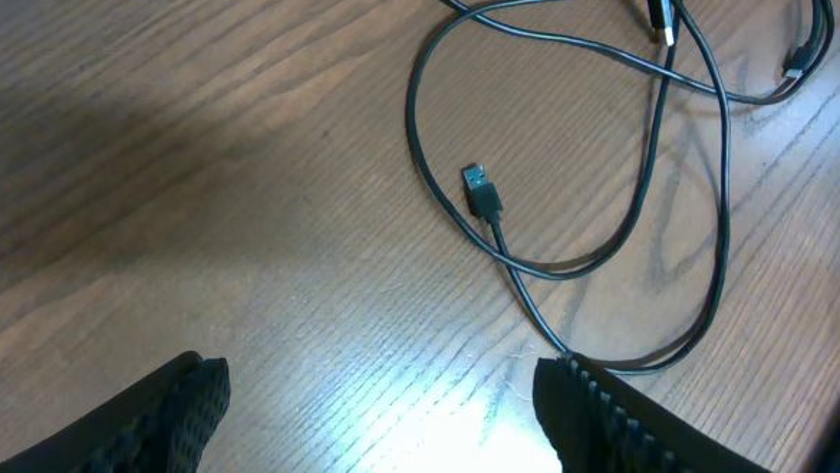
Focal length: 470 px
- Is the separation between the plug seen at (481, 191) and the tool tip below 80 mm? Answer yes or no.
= no
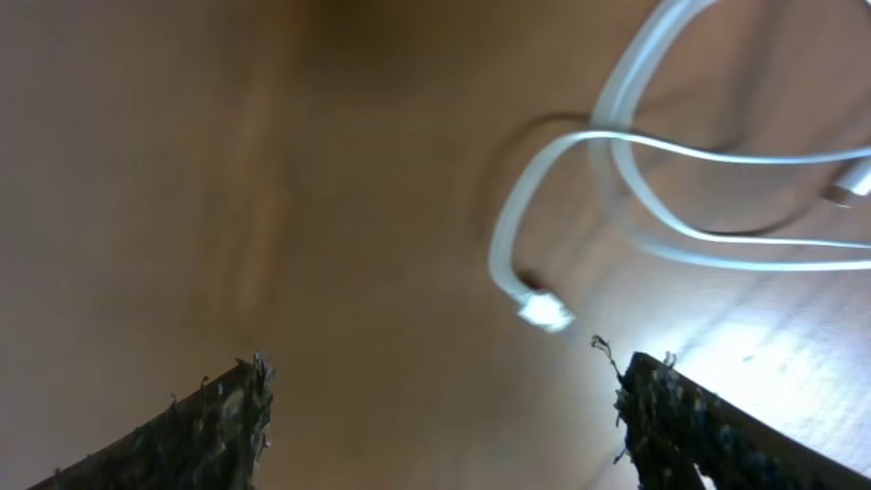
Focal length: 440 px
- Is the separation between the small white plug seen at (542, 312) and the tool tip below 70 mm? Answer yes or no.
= no
